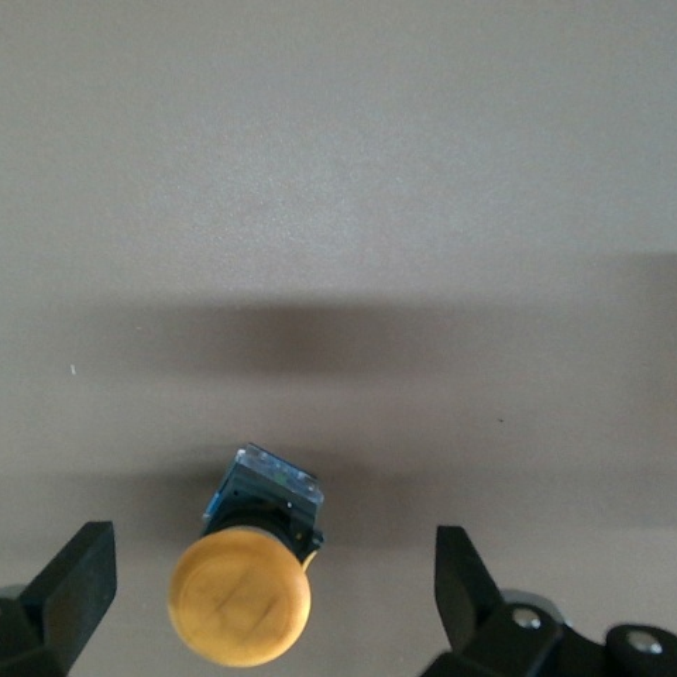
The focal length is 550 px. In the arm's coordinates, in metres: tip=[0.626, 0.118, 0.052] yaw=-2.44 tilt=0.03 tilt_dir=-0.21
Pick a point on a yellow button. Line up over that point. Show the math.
Yellow button: pixel (246, 581)
Spot straight below the gripper: (280, 539)
Offset right in the image ≈ -0.008 m
Offset up in the image ≈ -0.001 m
Image right, in the arm's axes = (cos(yaw), sin(yaw)) = (cos(-2.44), sin(-2.44)) = (-0.764, -0.645)
Image up, in the arm's axes = (-sin(yaw), cos(yaw)) = (0.645, -0.764)
Move = offset right × image right + offset up × image up = -0.008 × (-0.764, -0.645) + (-0.001) × (0.645, -0.764) = (0.005, 0.006) m
Goal = tip + move = (0.626, 0.118) + (0.005, 0.006) = (0.631, 0.124) m
Length of the move = √(0.005² + 0.006²) = 0.008 m
Lined up already (within 0.02 m)? 0.008 < 0.02, so yes
